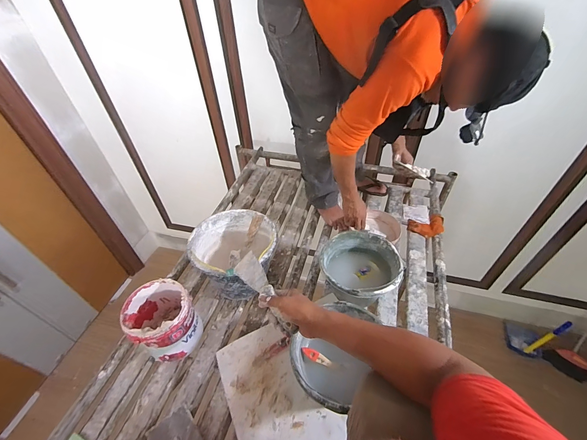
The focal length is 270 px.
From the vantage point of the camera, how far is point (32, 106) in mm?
1845

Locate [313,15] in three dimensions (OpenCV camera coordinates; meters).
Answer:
(0.052, -0.528, 0.709)

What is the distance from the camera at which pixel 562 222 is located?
1.720 metres

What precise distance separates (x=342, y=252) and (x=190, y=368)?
23.55 inches

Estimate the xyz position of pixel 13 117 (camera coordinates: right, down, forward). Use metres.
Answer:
(-1.867, -0.685, 1.831)

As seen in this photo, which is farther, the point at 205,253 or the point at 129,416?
the point at 205,253

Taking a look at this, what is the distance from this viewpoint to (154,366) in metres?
0.812

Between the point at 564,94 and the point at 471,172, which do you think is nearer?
the point at 564,94

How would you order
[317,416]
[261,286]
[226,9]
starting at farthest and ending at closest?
[226,9] > [317,416] > [261,286]

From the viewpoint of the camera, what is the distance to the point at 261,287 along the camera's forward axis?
0.576 m

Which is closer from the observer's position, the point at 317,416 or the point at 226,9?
the point at 317,416

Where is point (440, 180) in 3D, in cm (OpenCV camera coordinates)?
(75.4, -20.5, 141.2)

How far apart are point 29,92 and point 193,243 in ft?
6.372

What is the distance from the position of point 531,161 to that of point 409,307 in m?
1.404

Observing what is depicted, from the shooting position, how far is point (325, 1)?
2.214 feet

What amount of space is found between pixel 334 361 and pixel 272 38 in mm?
933

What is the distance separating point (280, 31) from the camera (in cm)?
77.3

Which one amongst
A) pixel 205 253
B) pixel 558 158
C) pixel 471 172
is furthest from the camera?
pixel 471 172

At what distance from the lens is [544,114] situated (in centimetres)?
150.1

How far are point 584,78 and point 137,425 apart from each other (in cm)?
219.0

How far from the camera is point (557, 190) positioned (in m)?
1.575

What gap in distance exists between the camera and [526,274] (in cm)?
209.6

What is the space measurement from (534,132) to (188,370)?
2078mm
